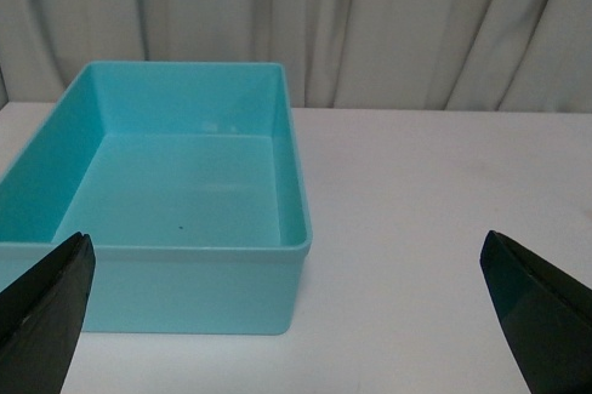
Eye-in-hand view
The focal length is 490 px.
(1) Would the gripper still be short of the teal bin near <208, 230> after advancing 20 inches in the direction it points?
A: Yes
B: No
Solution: B: No
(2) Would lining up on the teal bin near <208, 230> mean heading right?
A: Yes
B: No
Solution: B: No
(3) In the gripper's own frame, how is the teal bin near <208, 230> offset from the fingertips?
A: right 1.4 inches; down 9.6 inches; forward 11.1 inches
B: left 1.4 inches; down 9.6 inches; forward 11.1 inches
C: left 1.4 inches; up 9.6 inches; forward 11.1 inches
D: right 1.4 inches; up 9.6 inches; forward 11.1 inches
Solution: B: left 1.4 inches; down 9.6 inches; forward 11.1 inches
